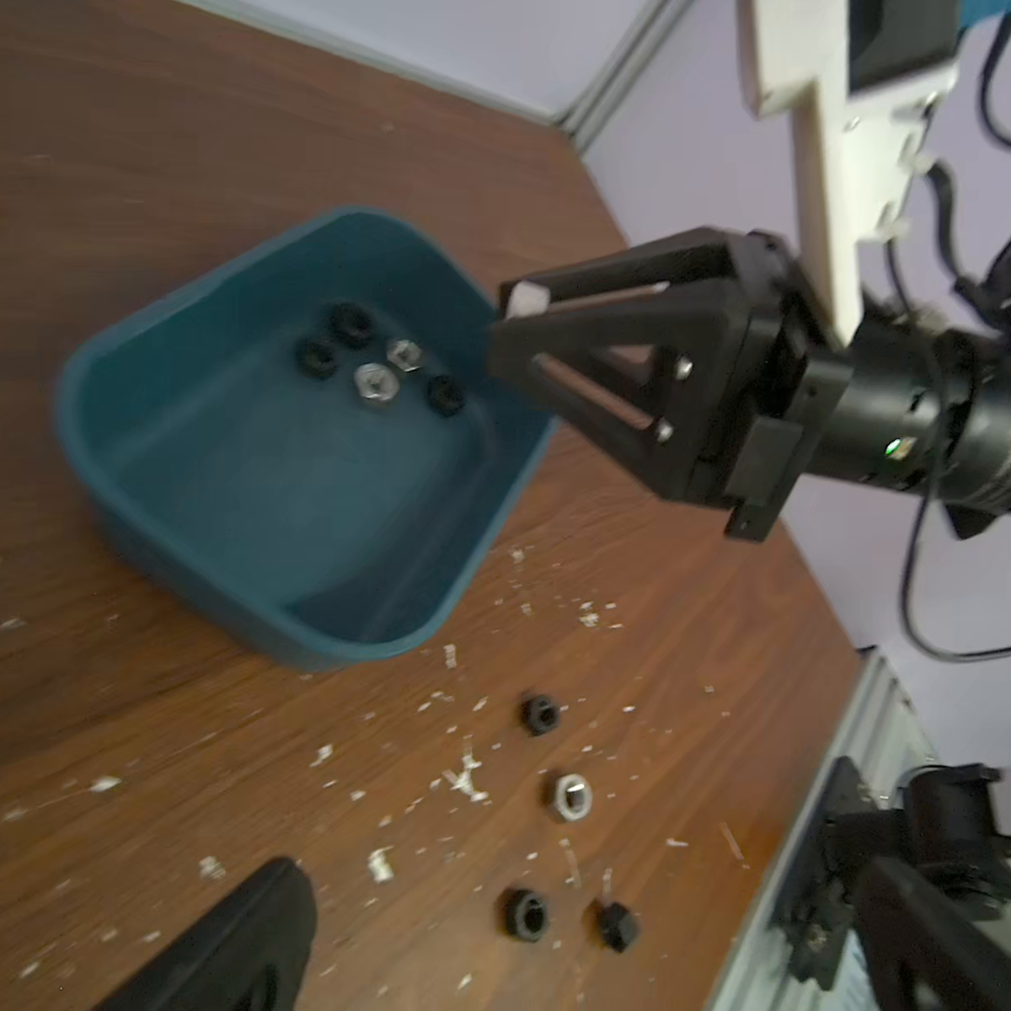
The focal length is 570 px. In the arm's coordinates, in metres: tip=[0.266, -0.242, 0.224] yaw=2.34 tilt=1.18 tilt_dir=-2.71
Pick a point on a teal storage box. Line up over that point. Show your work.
Teal storage box: pixel (308, 510)
Going straight down, the gripper lands at: (257, 923)
Offset right in the picture ≈ -0.027 m (measured parallel to the ground, though from here the point appears right of the landing spot)
Offset up in the picture ≈ 0.175 m
Picture right, in the arm's axes = (cos(yaw), sin(yaw)) = (cos(2.34), sin(2.34)) = (-0.696, 0.718)
Picture up, in the arm's axes = (-sin(yaw), cos(yaw)) = (-0.718, -0.696)
Move = offset right · picture right + offset up · picture up = -0.027 · (-0.696, 0.718) + 0.175 · (-0.718, -0.696) = (-0.107, -0.141) m
New position = tip + move = (0.266, -0.242) + (-0.107, -0.141) = (0.159, -0.383) m
Distance to move = √((-0.107)² + (-0.141)²) = 0.177 m
Lined up before the move (within 0.02 m)? 0.177 ≥ 0.02, so no
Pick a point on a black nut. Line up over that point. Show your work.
Black nut: pixel (538, 710)
Going straight down, the gripper lands at: (257, 923)
Offset right in the picture ≈ 0.127 m
Offset up in the picture ≈ 0.105 m
Picture right, in the arm's axes = (cos(yaw), sin(yaw)) = (cos(2.34), sin(2.34)) = (-0.696, 0.718)
Picture up, in the arm's axes = (-sin(yaw), cos(yaw)) = (-0.718, -0.696)
Move = offset right · picture right + offset up · picture up = 0.127 · (-0.696, 0.718) + 0.105 · (-0.718, -0.696) = (-0.164, 0.018) m
New position = tip + move = (0.266, -0.242) + (-0.164, 0.018) = (0.102, -0.224) m
Distance to move = √((-0.164)² + 0.018²) = 0.165 m
Lined up before the move (within 0.02 m)? 0.165 ≥ 0.02, so no
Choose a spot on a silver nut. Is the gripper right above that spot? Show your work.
Silver nut: pixel (376, 381)
Going straight down, the gripper lands at: (257, 923)
Offset right in the picture ≈ -0.013 m (measured parallel to the ground, though from here the point appears right of the landing spot)
Offset up in the picture ≈ 0.269 m
Picture right, in the arm's axes = (cos(yaw), sin(yaw)) = (cos(2.34), sin(2.34)) = (-0.696, 0.718)
Picture up, in the arm's axes = (-sin(yaw), cos(yaw)) = (-0.718, -0.696)
Move = offset right · picture right + offset up · picture up = -0.013 · (-0.696, 0.718) + 0.269 · (-0.718, -0.696) = (-0.184, -0.197) m
New position = tip + move = (0.266, -0.242) + (-0.184, -0.197) = (0.082, -0.439) m
Distance to move = √((-0.184)² + (-0.197)²) = 0.270 m
Lined up (within 0.02 m)? 0.270 ≥ 0.02, so no
